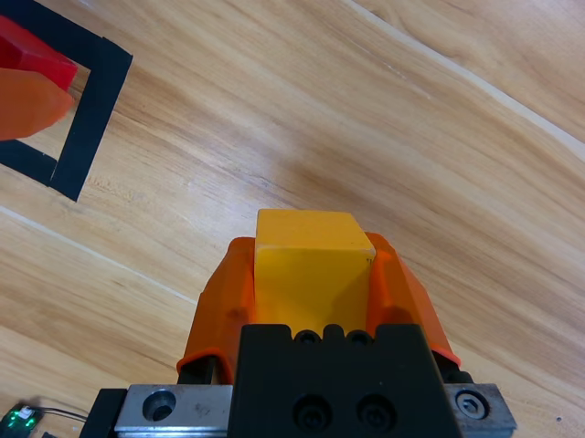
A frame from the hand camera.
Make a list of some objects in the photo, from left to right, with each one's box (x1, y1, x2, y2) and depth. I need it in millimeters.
red block: [0, 16, 78, 91], 155 mm
black tape square: [0, 0, 133, 201], 213 mm

